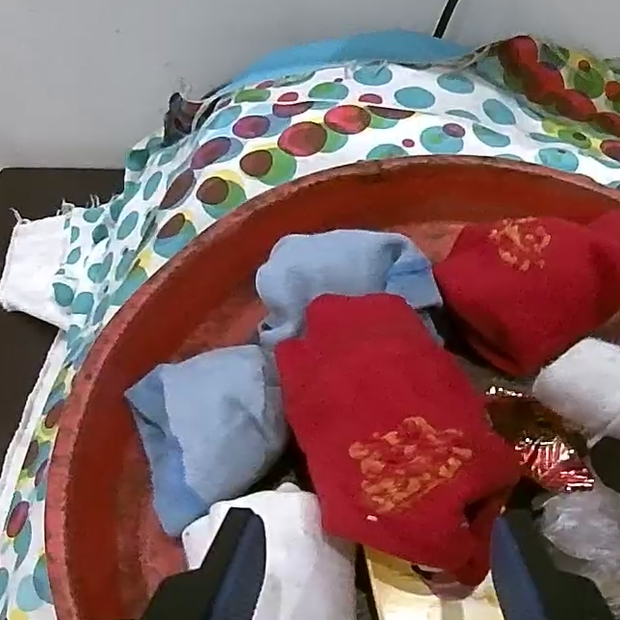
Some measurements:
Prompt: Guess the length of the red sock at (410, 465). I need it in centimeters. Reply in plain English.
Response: I'd guess 10.4 cm.

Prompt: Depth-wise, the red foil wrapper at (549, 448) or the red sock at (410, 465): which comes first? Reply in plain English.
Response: The red sock is the nearer one.

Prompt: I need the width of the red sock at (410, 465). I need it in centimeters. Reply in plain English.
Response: I'd put it at 5.8 cm.

